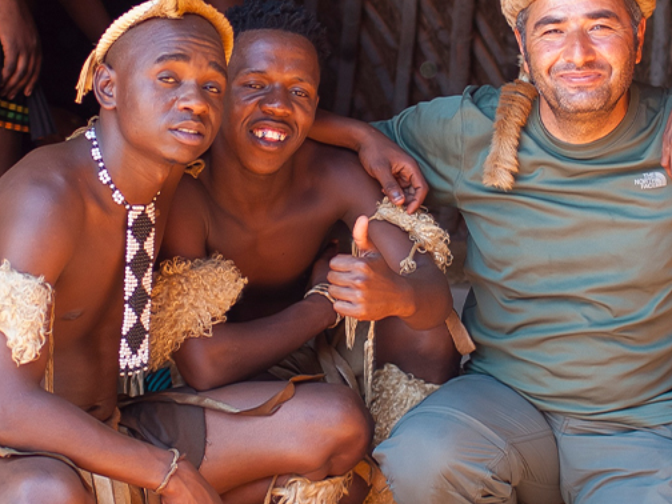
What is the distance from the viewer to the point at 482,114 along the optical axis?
2663 millimetres

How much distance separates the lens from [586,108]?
243cm

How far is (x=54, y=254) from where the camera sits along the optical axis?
2.12 meters

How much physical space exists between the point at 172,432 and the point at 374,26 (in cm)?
257

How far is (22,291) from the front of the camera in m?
2.06

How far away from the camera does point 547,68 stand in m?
2.48

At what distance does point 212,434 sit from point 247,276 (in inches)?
16.8

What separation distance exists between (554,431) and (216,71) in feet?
3.32

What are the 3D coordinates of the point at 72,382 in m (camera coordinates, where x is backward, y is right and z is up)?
(-2.32, -0.48, -0.24)

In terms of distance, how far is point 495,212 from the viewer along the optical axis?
104 inches

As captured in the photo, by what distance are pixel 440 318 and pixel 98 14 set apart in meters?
1.44

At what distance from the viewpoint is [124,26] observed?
231 centimetres

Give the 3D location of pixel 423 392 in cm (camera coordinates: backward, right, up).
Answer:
(-266, 19, -30)

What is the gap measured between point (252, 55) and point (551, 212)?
0.70 meters

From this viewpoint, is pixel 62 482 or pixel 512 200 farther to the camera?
pixel 512 200

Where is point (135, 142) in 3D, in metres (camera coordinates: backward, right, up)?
(-2.28, -0.36, 0.20)

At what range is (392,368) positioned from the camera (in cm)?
267

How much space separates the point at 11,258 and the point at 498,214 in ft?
3.39

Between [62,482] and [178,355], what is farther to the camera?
[178,355]

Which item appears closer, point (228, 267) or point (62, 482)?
point (62, 482)

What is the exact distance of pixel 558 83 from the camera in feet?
8.06
